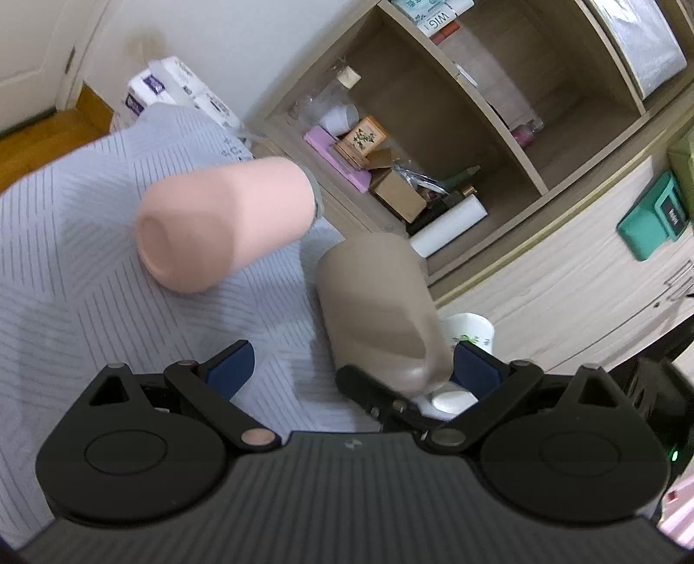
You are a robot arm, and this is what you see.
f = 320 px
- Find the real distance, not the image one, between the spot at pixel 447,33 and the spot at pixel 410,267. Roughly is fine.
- Close to 52 cm.
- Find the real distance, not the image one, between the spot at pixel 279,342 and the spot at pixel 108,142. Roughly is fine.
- Close to 18 cm.
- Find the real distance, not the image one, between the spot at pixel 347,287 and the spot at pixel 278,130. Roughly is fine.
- Close to 48 cm.
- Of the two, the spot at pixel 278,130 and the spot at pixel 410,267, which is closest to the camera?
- The spot at pixel 410,267 sits closer.
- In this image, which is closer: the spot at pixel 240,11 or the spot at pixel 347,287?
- It's the spot at pixel 347,287.
